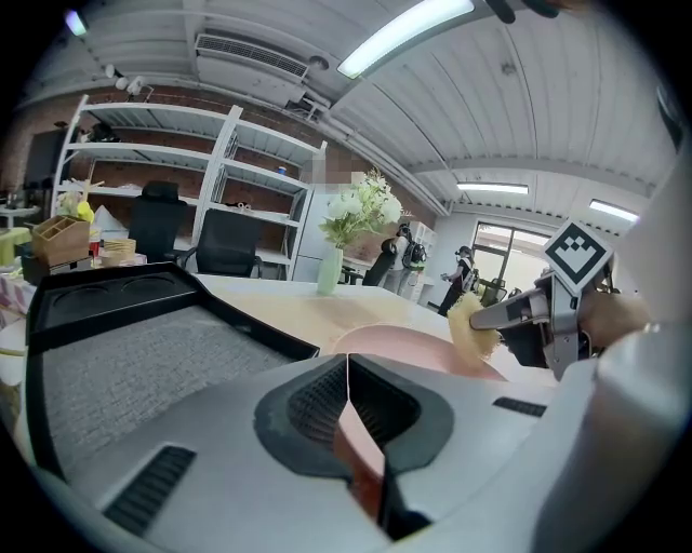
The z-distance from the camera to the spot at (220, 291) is 26.3 centimeters.
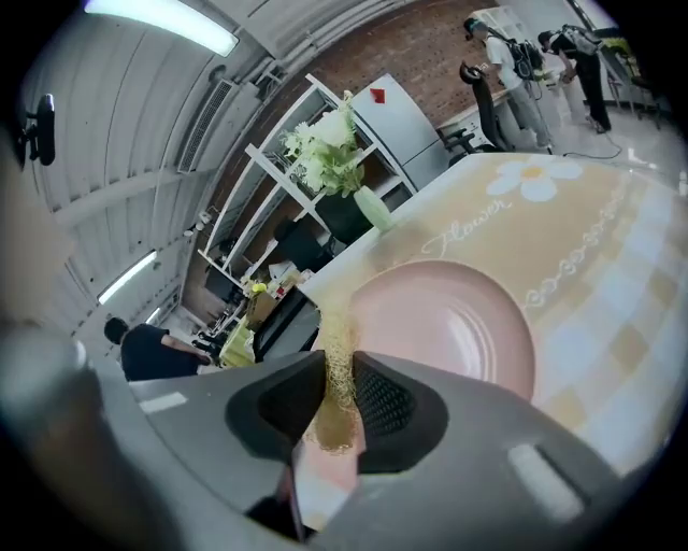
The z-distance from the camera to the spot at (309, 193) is 193.4 centimeters.
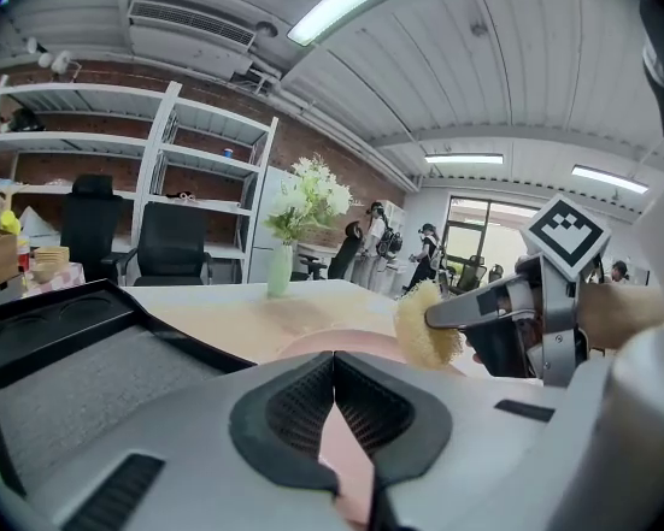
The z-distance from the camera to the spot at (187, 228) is 111.7 centimeters.
